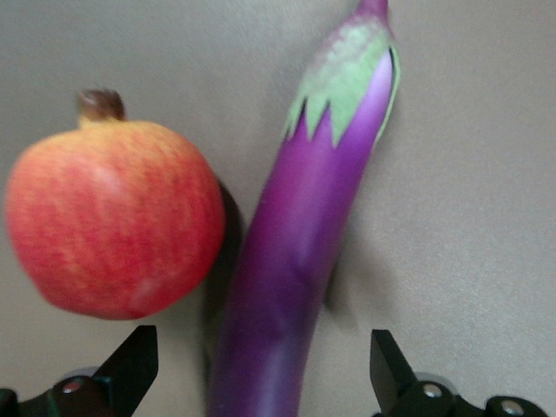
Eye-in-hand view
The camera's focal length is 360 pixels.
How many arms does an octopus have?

Eight arms

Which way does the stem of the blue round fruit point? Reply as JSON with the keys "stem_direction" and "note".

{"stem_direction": "up", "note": "The round fruit is red with some yellow-orange, not blue."}

Estimate the distance from the camera to the point seen at (x=111, y=219).

Around 4.3 in.

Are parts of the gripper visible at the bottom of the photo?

Yes, dark gripper parts show at the bottom left and bottom right.

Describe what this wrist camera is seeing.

The camera looks at a plain grey surface with a round red fruit resembling a pomegranate on the left and a long purple eggplant beside it. The eggplant has a green cap and runs out of the frame at the top and bottom. Two black gripper fingers with metal screws poke in at the lower corners.

